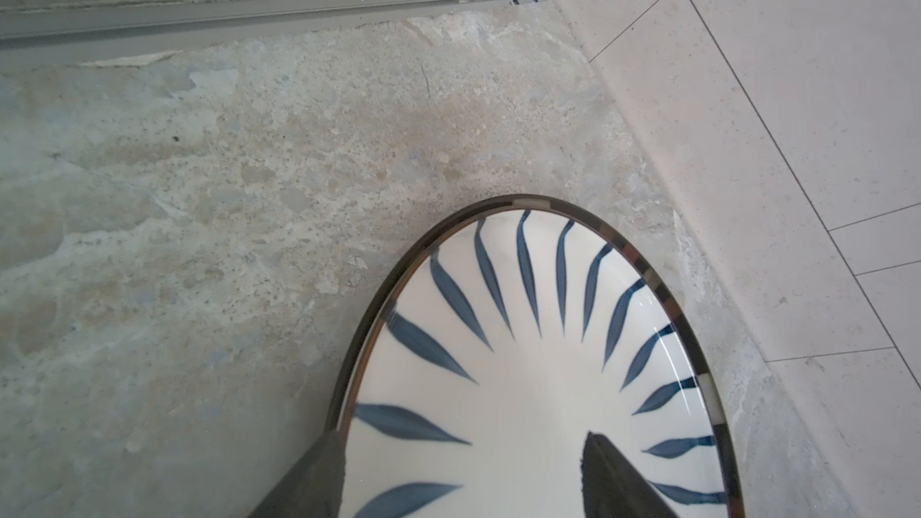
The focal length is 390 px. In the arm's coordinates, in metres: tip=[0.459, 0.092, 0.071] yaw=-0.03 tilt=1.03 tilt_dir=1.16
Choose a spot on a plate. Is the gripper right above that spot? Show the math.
Plate: at (524, 342)
Where the gripper would land: (388, 451)
Offset right in the picture ≈ 0.061 m
Offset up in the picture ≈ 0.038 m
Picture right, in the arm's axes = (cos(yaw), sin(yaw)) = (cos(-0.03), sin(-0.03)) = (1.000, -0.030)
Picture up, in the arm's axes = (-sin(yaw), cos(yaw)) = (0.030, 1.000)
Move = offset right × picture right + offset up × picture up = 0.061 × (1.000, -0.030) + 0.038 × (0.030, 1.000) = (0.062, 0.036) m
Goal = tip + move = (0.459, 0.092) + (0.062, 0.036) = (0.521, 0.128) m
Distance to move = √(0.062² + 0.036²) = 0.072 m
Lined up (within 0.02 m)? 0.072 ≥ 0.02, so no
